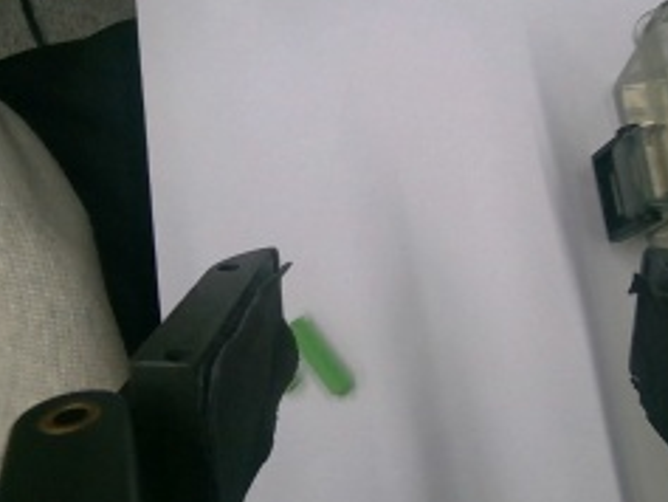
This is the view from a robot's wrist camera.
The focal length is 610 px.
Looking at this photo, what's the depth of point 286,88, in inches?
8 inches, roughly.
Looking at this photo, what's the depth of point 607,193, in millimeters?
About 169 millimeters from the camera.
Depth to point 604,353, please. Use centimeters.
It's roughly 17 centimeters from the lens.
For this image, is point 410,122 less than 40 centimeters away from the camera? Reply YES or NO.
YES
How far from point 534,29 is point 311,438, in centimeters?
Approximately 14 centimeters.
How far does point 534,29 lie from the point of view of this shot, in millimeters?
That's 191 millimeters.
